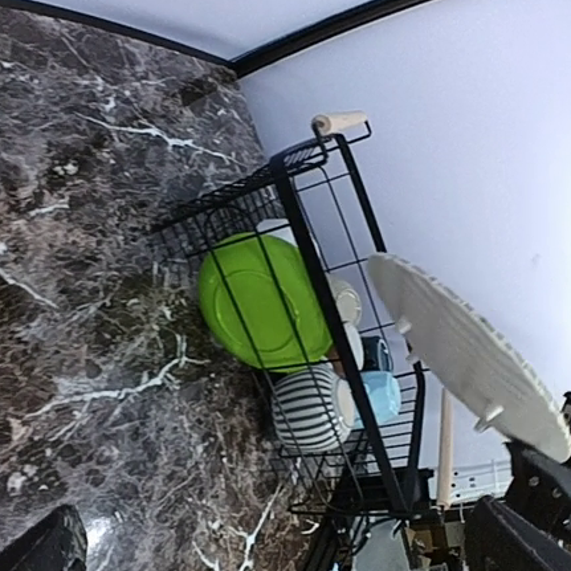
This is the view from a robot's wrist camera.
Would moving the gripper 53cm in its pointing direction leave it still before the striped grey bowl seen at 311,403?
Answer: No.
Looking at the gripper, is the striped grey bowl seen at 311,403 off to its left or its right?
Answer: Pretty sure it's right.
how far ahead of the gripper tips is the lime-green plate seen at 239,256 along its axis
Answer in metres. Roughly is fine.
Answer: Roughly 0.33m.
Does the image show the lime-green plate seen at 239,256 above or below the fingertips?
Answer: The lime-green plate seen at 239,256 appears above the fingertips in the image.
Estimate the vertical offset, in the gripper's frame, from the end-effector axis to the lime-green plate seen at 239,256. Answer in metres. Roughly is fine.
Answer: Move the gripper 0.05m down.
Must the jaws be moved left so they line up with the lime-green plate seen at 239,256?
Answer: Yes.
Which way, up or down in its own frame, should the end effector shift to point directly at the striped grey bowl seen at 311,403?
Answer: It's down in the gripper's frame.
